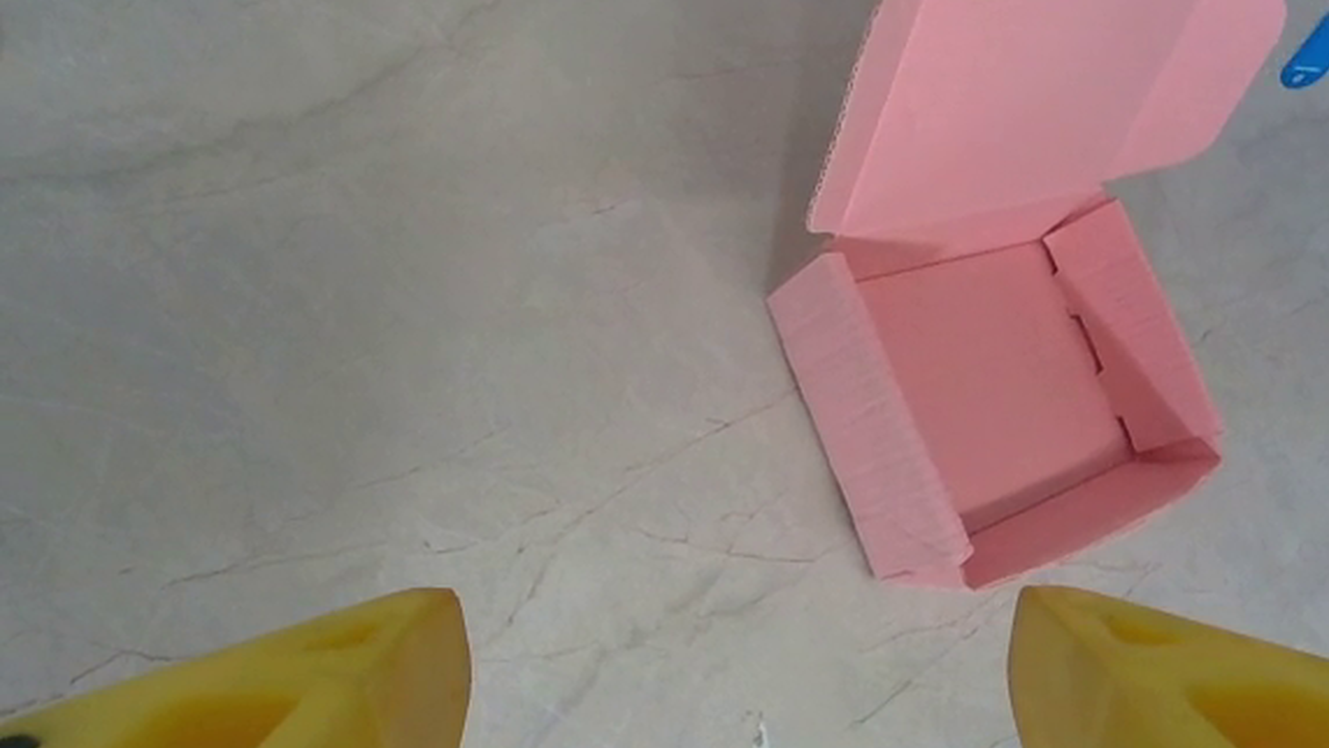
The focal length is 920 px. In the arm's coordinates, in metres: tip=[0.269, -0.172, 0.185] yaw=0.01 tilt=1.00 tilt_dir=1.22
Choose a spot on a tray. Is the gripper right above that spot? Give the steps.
Tray: at (1000, 407)
Where the gripper would land: (413, 695)
Gap right in the picture ≈ 0.202 m
Gap up in the picture ≈ 0.102 m
Picture right, in the arm's axes = (cos(yaw), sin(yaw)) = (cos(0.01), sin(0.01)) = (1.000, 0.010)
Picture up, in the arm's axes = (-sin(yaw), cos(yaw)) = (-0.010, 1.000)
Move = gap right × picture right + gap up × picture up = 0.202 × (1.000, 0.010) + 0.102 × (-0.010, 1.000) = (0.201, 0.104) m
Goal = tip + move = (0.269, -0.172) + (0.201, 0.104) = (0.470, -0.068) m
Length of the move = √(0.201² + 0.104²) = 0.226 m
Lined up (within 0.02 m)? 0.226 ≥ 0.02, so no
